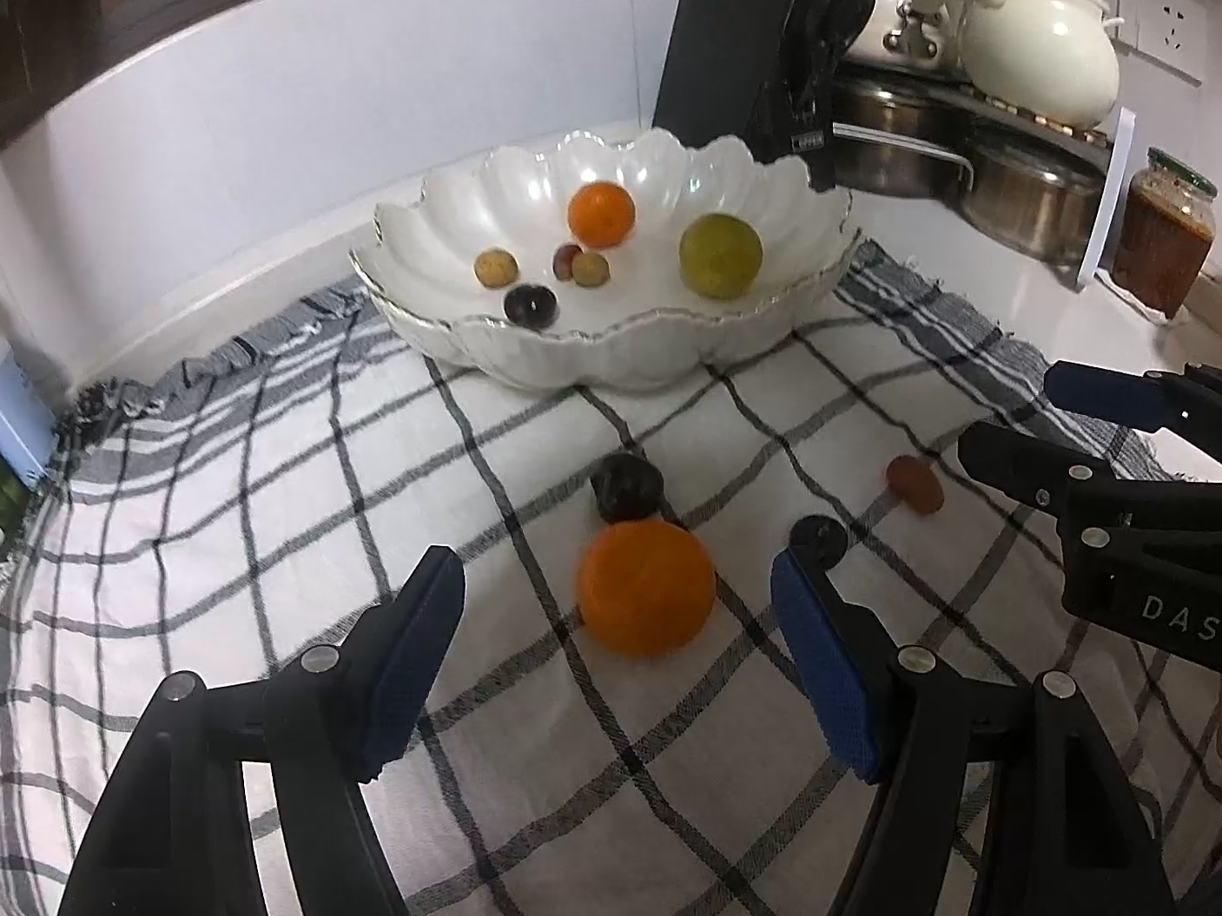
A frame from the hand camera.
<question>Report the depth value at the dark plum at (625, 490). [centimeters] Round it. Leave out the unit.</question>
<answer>20</answer>
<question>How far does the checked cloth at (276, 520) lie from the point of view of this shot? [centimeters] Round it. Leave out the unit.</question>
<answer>22</answer>
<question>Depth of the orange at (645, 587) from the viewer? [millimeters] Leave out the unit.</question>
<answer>152</answer>
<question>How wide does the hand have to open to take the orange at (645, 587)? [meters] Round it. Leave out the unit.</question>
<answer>0.04</answer>
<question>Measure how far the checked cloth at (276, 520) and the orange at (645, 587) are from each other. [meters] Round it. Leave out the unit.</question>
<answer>0.18</answer>
